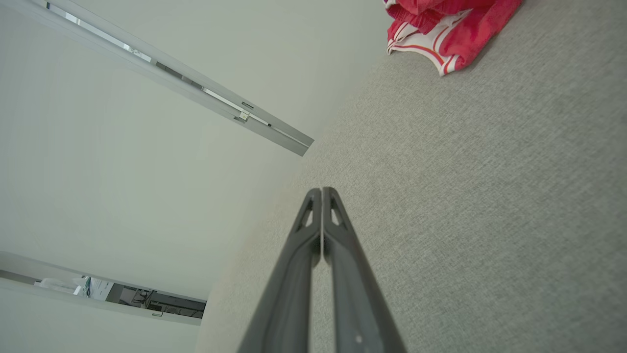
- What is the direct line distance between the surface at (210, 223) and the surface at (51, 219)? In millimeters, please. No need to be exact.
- Roughly 600 millimetres.
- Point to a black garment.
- No black garment in view, so I can't say.
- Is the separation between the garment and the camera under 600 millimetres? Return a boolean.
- True
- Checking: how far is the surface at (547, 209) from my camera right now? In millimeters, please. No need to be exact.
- I'd say 124 millimetres.
